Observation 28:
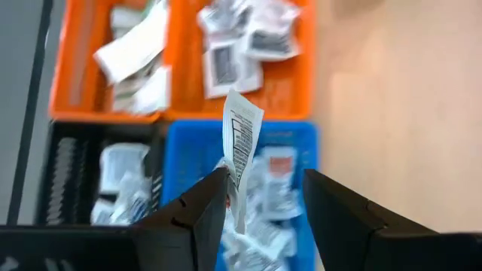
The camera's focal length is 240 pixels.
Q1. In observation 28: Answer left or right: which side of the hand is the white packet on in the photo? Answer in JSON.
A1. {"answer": "left"}

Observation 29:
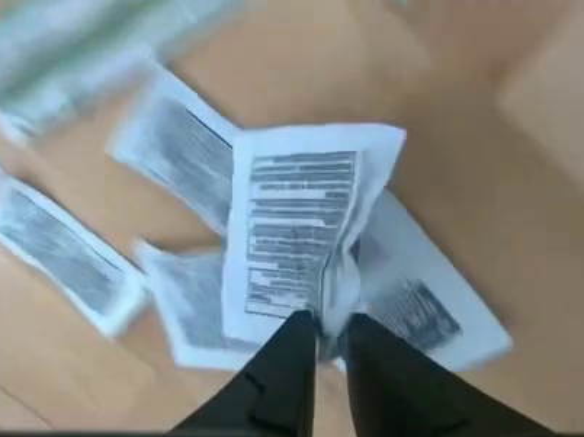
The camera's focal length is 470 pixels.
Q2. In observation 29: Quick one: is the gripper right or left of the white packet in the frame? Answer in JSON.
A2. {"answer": "right"}

